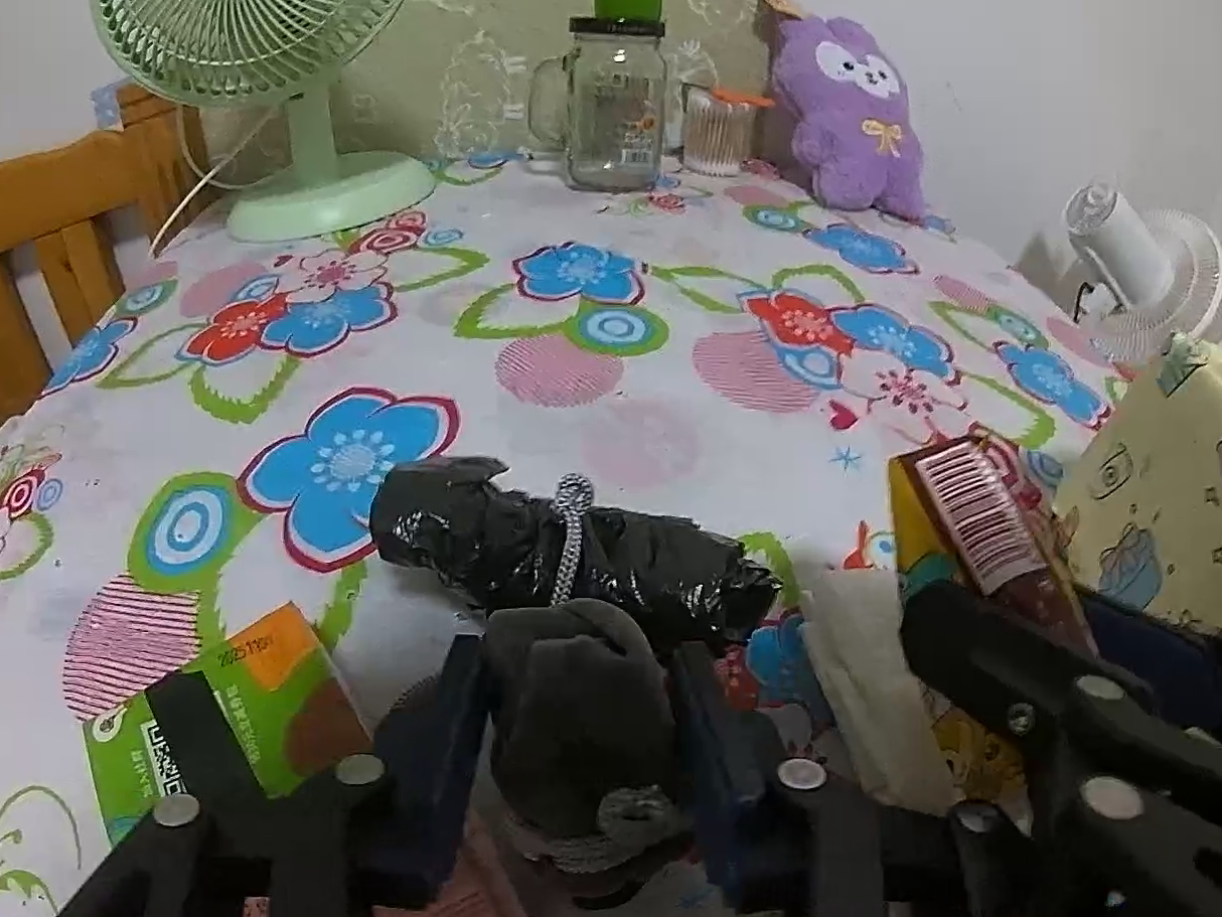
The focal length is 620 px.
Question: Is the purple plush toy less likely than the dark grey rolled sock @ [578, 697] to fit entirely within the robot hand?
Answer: Yes.

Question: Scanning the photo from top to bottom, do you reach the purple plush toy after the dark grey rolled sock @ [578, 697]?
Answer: No.

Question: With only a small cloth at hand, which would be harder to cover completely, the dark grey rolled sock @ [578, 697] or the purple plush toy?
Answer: The purple plush toy.

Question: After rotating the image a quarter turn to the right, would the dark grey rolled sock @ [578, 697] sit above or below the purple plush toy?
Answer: Above.

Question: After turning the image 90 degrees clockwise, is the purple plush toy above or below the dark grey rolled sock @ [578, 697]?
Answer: Below.

